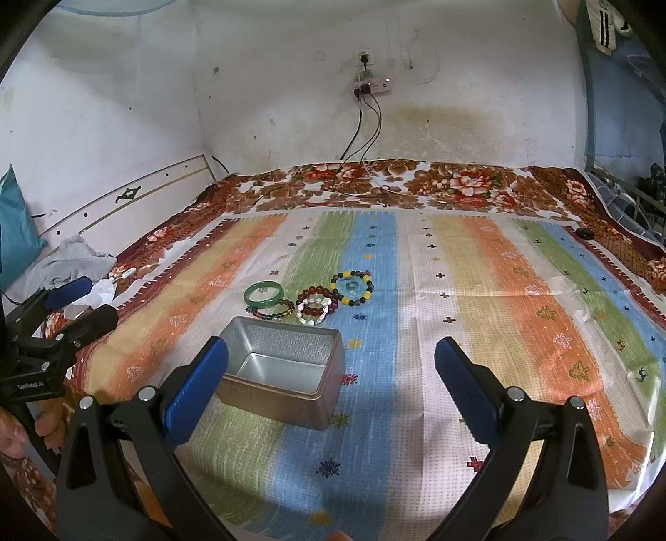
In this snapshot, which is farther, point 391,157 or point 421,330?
point 391,157

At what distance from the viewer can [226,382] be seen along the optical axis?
9.25 inches

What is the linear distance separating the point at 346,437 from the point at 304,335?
0.13m

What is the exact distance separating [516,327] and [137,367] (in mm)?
622

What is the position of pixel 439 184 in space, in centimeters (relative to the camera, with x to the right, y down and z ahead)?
(43.3, -35.2, 93.8)

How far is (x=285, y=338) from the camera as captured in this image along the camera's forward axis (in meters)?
0.31

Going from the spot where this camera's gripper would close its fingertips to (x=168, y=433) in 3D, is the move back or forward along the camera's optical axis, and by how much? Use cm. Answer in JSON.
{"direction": "back", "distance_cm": 7.3}

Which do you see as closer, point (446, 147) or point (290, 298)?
point (290, 298)

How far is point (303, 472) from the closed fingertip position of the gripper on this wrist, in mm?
178

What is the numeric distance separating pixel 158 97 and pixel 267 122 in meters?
0.67

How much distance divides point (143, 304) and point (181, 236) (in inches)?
16.36

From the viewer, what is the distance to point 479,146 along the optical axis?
94.6cm

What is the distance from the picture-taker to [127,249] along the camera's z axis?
2.499 feet

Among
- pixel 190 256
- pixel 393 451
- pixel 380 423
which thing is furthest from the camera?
pixel 190 256

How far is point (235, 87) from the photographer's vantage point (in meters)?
1.07

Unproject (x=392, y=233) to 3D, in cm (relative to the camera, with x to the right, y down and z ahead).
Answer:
(15.3, -9.6, 64.5)

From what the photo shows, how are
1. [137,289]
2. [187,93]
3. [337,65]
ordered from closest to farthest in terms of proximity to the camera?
[137,289] → [337,65] → [187,93]

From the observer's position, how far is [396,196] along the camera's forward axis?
3.034 feet

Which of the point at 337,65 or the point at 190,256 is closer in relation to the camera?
the point at 190,256

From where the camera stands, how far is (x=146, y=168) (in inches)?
36.16

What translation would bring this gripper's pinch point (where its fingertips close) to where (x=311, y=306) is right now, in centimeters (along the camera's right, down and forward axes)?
(-3.9, 2.6, 30.8)

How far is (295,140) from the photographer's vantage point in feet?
3.90

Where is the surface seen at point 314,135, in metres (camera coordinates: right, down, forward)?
(-0.093, -0.673, 1.152)

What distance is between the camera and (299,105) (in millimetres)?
1076

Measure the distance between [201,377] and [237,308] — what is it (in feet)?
1.25

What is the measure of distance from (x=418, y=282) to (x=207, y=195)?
114.1cm

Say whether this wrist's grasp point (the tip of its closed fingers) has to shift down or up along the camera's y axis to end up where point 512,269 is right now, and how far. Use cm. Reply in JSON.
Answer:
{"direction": "up", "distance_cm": 3.8}
